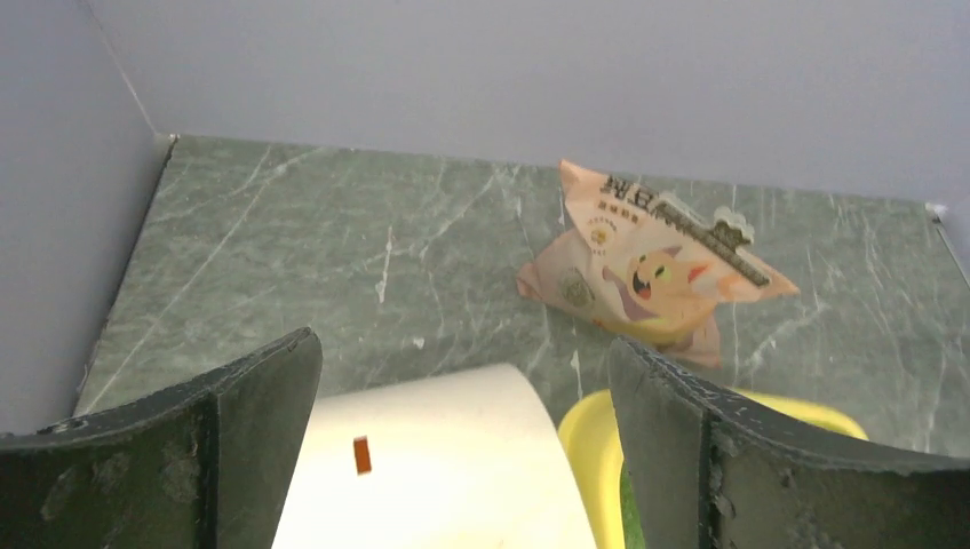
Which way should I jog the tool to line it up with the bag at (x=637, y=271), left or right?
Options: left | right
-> right
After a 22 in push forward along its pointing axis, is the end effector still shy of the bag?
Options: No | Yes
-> No
